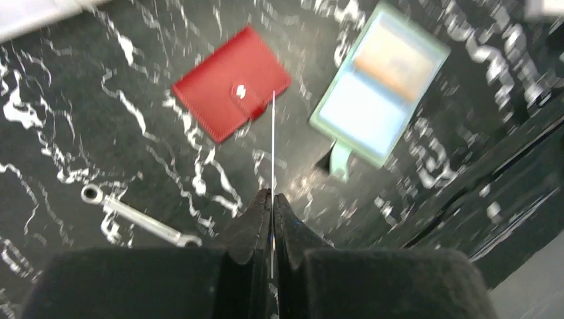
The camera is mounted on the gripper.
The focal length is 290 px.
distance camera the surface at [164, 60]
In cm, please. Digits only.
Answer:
32.8
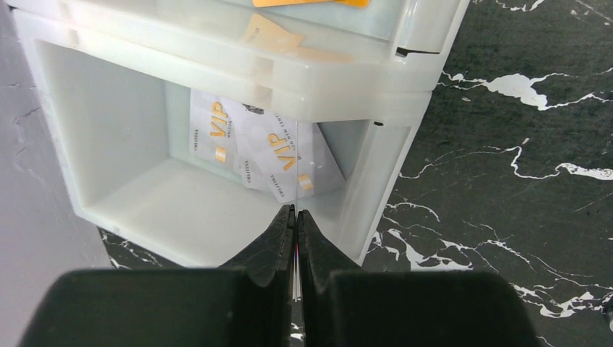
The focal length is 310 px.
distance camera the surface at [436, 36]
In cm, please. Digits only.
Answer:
11.7
